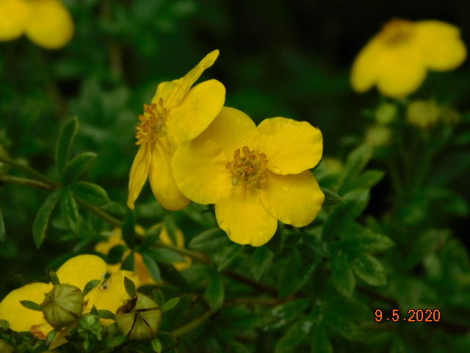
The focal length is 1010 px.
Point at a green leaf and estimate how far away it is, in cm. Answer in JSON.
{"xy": [44, 218], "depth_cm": 19.5}
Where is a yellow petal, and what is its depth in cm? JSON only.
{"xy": [202, 171], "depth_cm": 18.2}
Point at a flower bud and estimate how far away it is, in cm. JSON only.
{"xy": [62, 305], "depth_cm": 16.9}
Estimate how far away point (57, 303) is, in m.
0.169
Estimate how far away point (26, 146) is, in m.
0.256
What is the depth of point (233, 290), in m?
0.231
